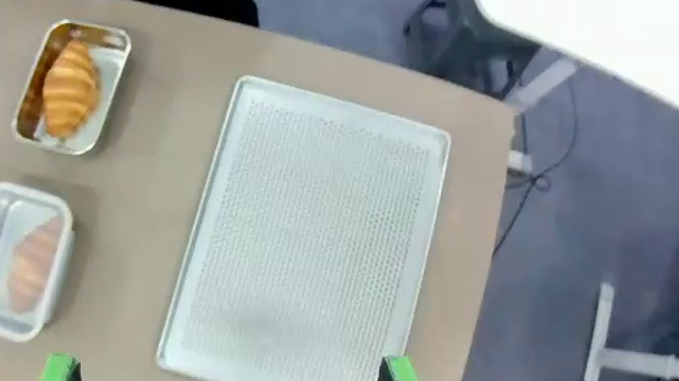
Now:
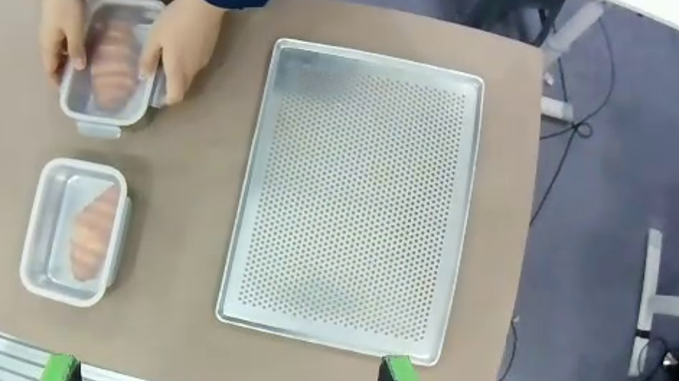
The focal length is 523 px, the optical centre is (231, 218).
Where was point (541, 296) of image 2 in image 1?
[487, 346]
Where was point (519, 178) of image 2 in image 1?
[479, 236]
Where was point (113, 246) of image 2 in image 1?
[53, 279]
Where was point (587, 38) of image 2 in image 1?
[554, 94]
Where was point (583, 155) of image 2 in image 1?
[538, 208]
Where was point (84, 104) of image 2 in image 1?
[33, 128]
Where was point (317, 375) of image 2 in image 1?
out of view
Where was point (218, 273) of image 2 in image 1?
[161, 315]
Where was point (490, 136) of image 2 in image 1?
[453, 192]
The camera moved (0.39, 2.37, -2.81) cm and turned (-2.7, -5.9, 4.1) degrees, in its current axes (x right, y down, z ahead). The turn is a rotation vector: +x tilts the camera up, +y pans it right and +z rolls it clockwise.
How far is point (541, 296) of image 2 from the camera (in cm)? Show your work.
Same point in image 1: (487, 346)
Lens distortion: too large to triangulate
Estimated depth ≈ 145.4 cm
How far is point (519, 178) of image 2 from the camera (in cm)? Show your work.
Same point in image 1: (479, 236)
Lens distortion: too large to triangulate
Estimated depth ≈ 66.1 cm
